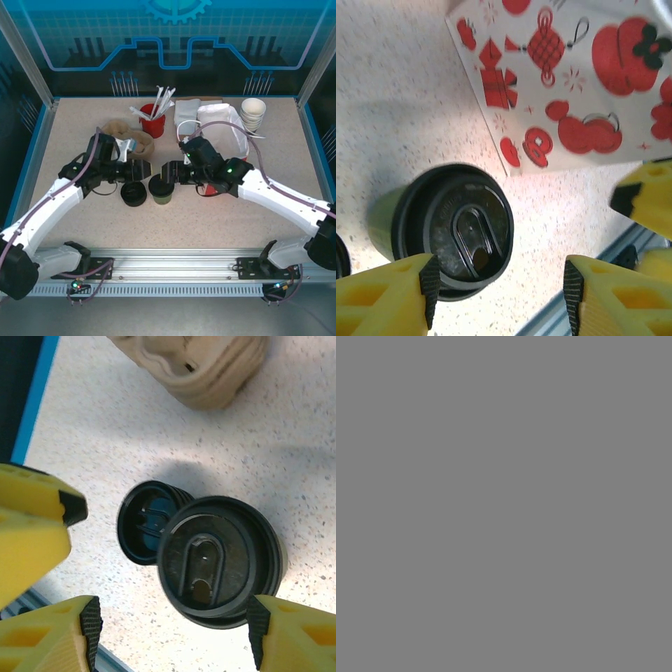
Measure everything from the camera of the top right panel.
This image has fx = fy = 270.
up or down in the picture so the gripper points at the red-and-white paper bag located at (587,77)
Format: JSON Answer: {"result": "up"}
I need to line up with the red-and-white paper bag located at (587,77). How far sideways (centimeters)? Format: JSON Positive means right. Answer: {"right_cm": 7.2}
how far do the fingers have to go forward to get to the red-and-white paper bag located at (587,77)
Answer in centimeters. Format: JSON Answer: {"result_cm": 17.2}
